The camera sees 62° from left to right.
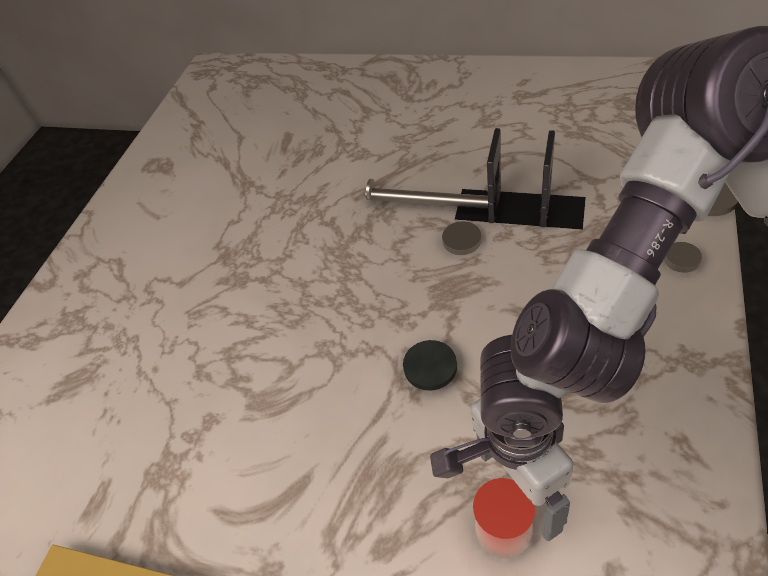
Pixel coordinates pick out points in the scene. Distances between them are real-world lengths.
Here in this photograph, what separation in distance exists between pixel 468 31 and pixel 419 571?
6.626ft

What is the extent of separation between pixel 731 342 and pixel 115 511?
102.3cm

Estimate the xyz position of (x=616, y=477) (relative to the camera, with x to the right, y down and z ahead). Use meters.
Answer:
(0.338, 0.275, 0.927)

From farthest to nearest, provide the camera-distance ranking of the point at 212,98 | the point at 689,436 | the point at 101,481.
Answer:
the point at 212,98 > the point at 101,481 > the point at 689,436

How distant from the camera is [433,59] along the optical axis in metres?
1.66

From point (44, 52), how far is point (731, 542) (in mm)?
3285

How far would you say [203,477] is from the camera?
1.02 metres

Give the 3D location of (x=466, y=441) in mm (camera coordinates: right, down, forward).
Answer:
(129, 239, 995)

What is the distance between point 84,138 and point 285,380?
271.7 cm

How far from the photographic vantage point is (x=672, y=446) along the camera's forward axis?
3.095 feet

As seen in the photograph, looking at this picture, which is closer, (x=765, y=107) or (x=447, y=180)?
(x=765, y=107)

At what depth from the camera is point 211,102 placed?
66.40 inches

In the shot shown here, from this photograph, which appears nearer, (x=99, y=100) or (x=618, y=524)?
(x=618, y=524)

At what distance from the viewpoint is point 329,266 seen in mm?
1264

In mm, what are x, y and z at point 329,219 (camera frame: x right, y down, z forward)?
(-115, -145, 1347)

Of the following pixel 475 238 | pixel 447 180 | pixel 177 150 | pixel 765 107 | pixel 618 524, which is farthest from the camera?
pixel 177 150

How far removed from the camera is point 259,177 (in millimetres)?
1466

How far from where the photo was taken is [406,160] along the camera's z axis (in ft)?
4.69

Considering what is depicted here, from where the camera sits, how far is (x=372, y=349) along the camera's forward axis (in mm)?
1127

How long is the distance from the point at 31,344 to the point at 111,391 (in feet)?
0.77

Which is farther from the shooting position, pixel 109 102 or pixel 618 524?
pixel 109 102

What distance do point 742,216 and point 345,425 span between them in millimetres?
1950

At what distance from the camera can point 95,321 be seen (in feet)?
4.15
